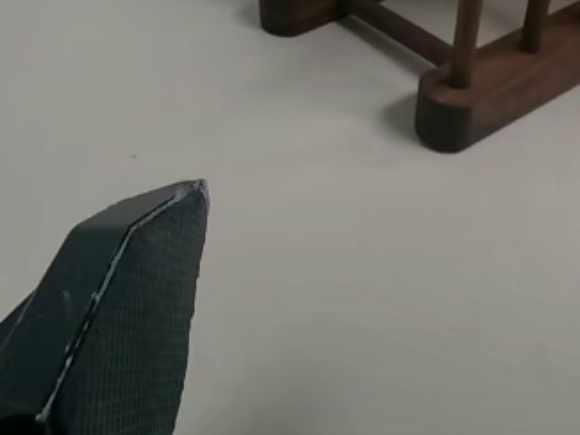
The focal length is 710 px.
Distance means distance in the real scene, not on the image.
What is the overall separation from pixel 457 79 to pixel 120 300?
6.78 inches

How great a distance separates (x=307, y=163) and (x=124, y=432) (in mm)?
161

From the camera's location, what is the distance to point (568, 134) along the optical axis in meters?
0.238

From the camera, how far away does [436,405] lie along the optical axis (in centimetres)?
15.6

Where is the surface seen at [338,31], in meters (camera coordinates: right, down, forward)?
(0.020, -0.077, 0.287)

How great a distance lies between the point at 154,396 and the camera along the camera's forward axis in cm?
8.3

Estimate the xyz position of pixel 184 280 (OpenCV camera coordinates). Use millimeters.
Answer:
(-14, 8, 96)

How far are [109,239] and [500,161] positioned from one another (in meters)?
0.176

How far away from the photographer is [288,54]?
10.82 inches

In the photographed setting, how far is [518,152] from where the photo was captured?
231 millimetres

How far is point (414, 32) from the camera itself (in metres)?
0.261

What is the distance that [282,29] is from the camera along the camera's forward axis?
0.283m

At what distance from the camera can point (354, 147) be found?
23.4 cm

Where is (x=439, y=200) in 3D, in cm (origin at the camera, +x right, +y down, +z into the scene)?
(4.6, -0.5, 21.5)

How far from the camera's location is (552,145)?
0.233 meters
